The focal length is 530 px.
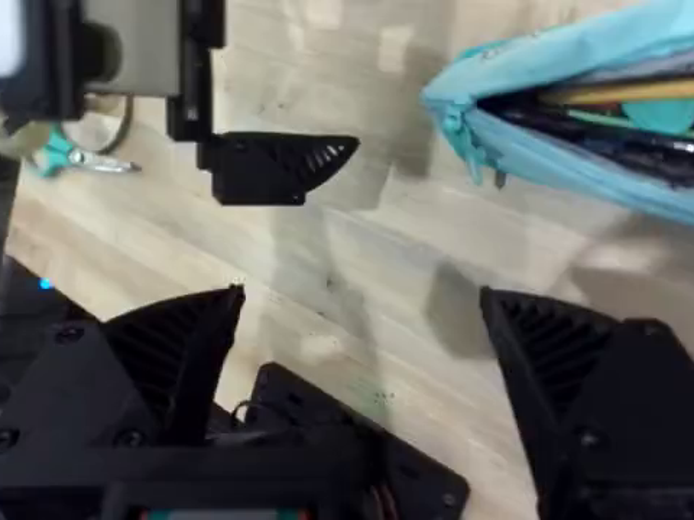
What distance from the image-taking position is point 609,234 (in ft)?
1.090

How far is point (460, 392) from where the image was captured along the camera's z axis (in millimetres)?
387

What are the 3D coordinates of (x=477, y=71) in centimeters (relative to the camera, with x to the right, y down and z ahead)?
(7.5, -10.8, 29.9)

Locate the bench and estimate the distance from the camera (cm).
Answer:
(365, 275), 42.4 cm

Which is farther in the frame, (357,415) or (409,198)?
(357,415)

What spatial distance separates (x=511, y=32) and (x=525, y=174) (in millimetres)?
111

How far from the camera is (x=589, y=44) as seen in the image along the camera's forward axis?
0.861 feet

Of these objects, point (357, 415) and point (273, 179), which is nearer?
point (273, 179)

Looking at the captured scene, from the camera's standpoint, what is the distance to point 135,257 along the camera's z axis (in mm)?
569

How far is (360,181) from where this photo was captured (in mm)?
424

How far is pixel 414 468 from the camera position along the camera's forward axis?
397 millimetres

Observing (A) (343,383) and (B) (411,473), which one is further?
(A) (343,383)

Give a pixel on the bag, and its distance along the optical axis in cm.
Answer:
(639, 122), 29.5 cm

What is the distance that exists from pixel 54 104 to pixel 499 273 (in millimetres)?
282

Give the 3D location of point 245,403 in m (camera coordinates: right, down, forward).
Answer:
(-0.092, 0.130, 0.482)

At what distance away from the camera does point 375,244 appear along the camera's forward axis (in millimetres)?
418

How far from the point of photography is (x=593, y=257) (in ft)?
1.107

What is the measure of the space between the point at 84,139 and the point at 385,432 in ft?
1.508

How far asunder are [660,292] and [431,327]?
0.500 ft
